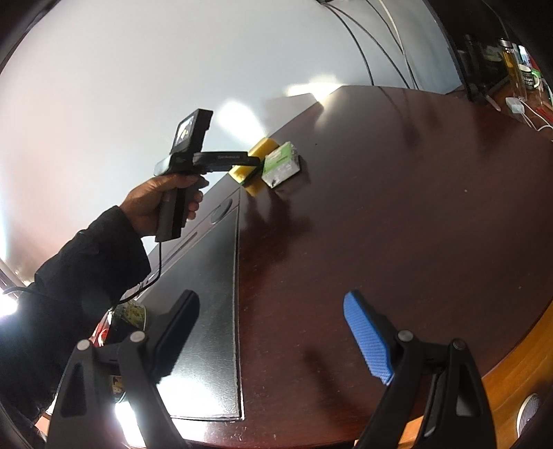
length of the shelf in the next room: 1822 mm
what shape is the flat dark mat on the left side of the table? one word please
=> rectangular
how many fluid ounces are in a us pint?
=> 16 fluid ounces
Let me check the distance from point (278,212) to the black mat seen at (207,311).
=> ~12.8 cm
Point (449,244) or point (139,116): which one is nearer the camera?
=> Point (449,244) is the nearer one.
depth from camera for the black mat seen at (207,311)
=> 19.7 cm or so.
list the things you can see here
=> a dark brown table, a flat dark mat, a hand holding a black device, a yellow item, a green and white item, some cables and two black gripper fingers.
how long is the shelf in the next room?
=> the shelf in the next room is 1822 mm long.
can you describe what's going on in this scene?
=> a hand in a dark sleeve is holding a black handheld device with a cable over a dark brown table. a flat dark mat lies on the table, with a yellow item and a green and white item near its far end. two black gripper fingers show at the bottom, and there's a pale wall behind.
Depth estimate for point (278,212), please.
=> 22.8 cm.
